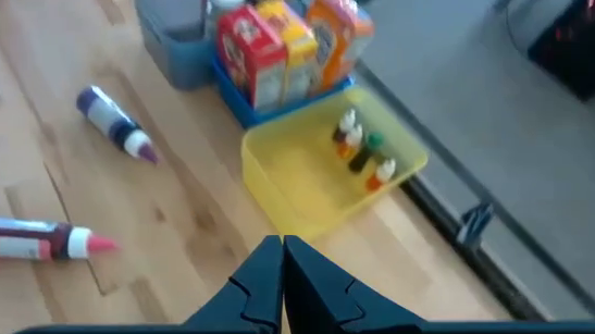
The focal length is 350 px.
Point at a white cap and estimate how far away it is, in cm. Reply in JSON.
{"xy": [77, 244], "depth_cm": 31.9}
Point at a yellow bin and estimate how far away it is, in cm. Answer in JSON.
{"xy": [309, 194], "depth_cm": 41.8}
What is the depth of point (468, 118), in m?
1.847
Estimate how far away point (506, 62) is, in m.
2.144
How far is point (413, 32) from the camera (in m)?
2.171
